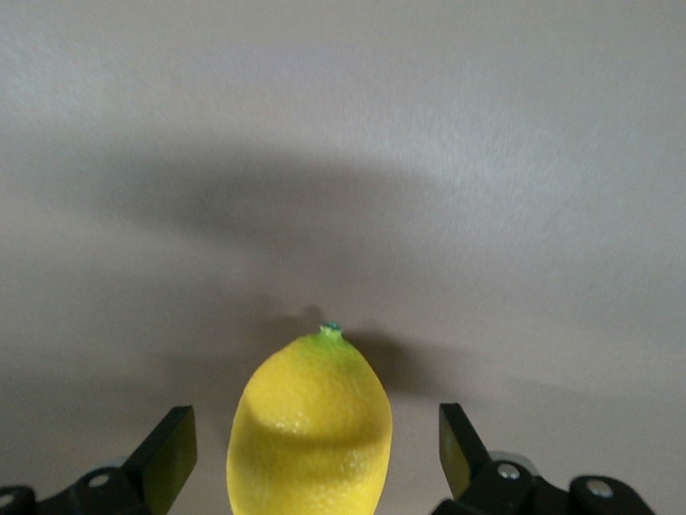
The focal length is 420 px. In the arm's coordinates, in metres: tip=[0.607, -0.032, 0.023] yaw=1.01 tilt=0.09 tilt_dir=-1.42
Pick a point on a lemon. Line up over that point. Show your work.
Lemon: at (311, 429)
Where the gripper would land: (318, 410)
Gap right in the picture ≈ 0.001 m
Gap up in the picture ≈ 0.009 m, after correcting for the viewing angle (in raw pixels, the point is below the landing spot)
Picture right, in the arm's axes = (cos(yaw), sin(yaw)) = (cos(1.01), sin(1.01)) = (0.532, 0.847)
Picture up, in the arm's axes = (-sin(yaw), cos(yaw)) = (-0.847, 0.532)
Move = gap right * picture right + gap up * picture up = 0.001 * (0.532, 0.847) + 0.009 * (-0.847, 0.532) = (-0.007, 0.006) m
New position = tip + move = (0.607, -0.032) + (-0.007, 0.006) = (0.600, -0.026) m
Distance to move = sqrt((-0.007)^2 + 0.006^2) = 0.009 m
Lined up before moving (within 0.02 m)? 0.009 < 0.02, so yes
